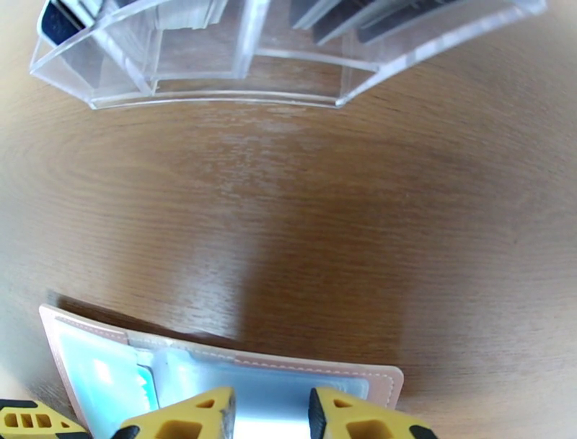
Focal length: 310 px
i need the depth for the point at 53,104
The point at 53,104 sits 9.3 cm from the camera.
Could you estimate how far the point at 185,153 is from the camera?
Seen from the camera, the point at 185,153 lies at a depth of 8.9 cm.
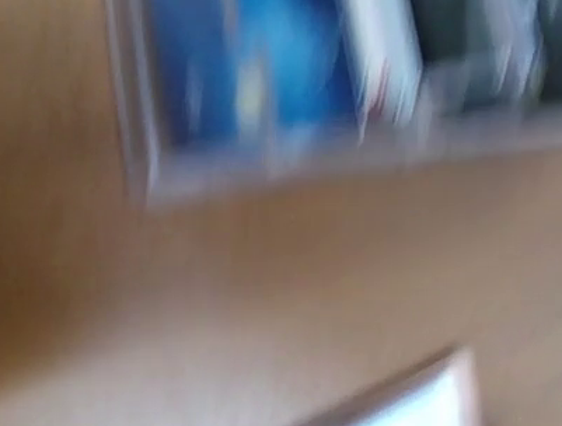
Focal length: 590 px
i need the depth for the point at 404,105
The point at 404,105 sits 12.1 cm from the camera.
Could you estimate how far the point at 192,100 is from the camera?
Seen from the camera, the point at 192,100 lies at a depth of 14.2 cm.
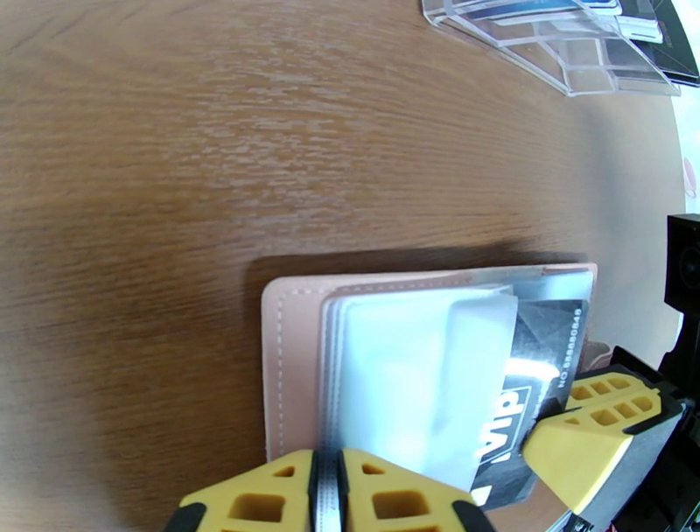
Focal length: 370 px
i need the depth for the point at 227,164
The point at 227,164 sits 7.6 cm from the camera.
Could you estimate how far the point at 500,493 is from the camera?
Seen from the camera, the point at 500,493 lies at a depth of 10.7 cm.
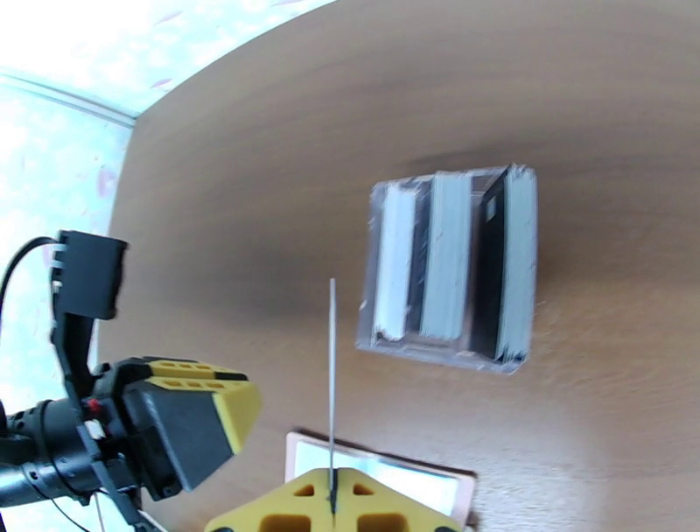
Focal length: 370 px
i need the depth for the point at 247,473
The point at 247,473 sits 32.6 cm from the camera.
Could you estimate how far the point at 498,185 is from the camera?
Seen from the camera, the point at 498,185 lies at a depth of 16.4 cm.
